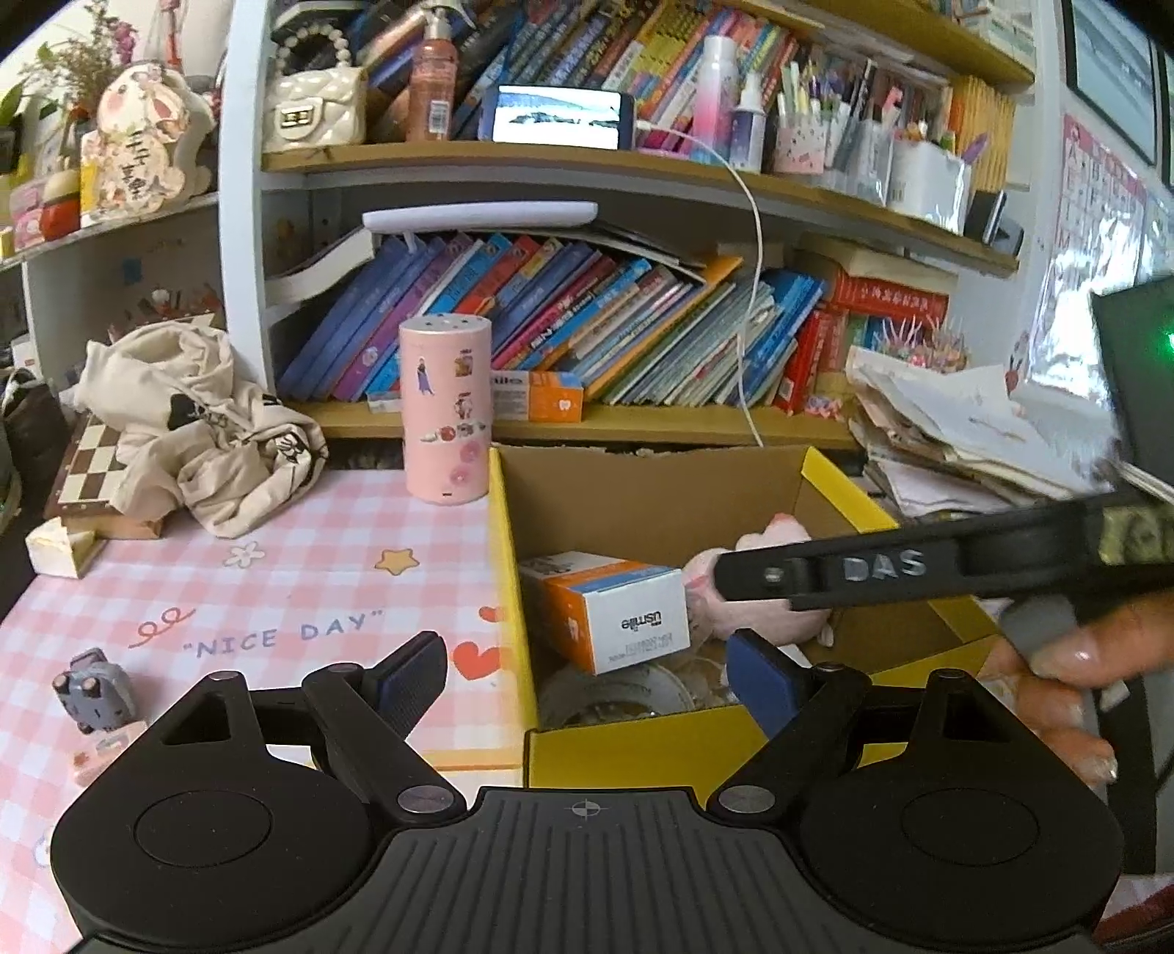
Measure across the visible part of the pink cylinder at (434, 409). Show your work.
True size ≈ 8.5 cm
Edge pixels: (401, 411), (493, 408)
Size in the image = √((493 - 401)² + (411 - 408)²) = 92 px
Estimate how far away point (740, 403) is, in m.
0.691
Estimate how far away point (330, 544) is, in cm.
43.7
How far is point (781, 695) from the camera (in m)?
0.106
